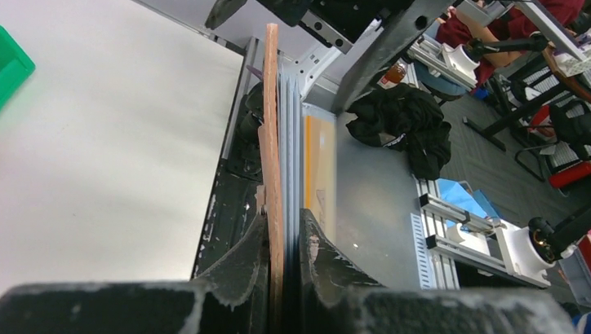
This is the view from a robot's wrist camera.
The surface at [144, 125] sits 23 inches from the camera.
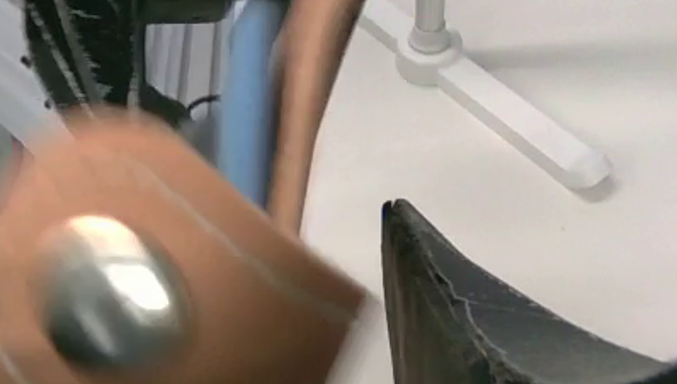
The surface at [553, 82] sits 25 inches from the camera.
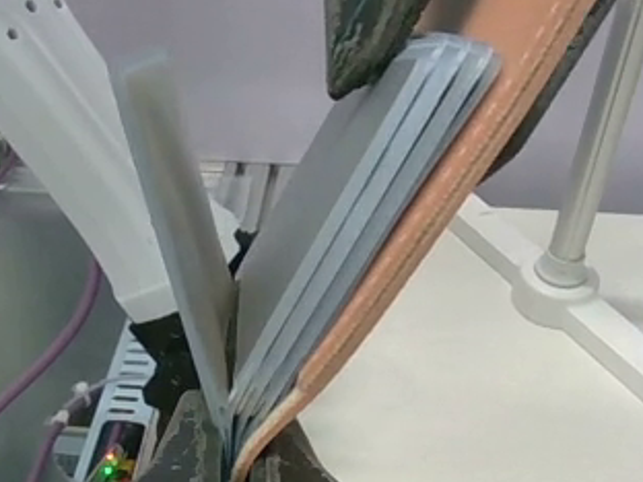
The surface at [425, 390] sits 24 inches from the camera.
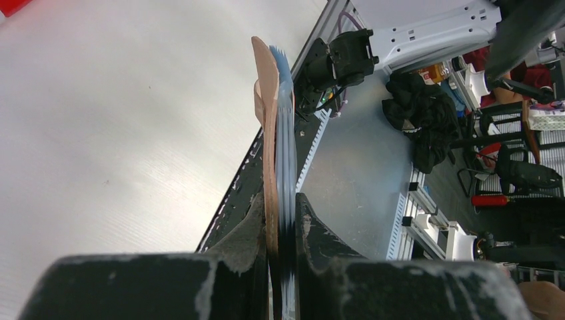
The surface at [435, 173] sits 125 inches from the camera.
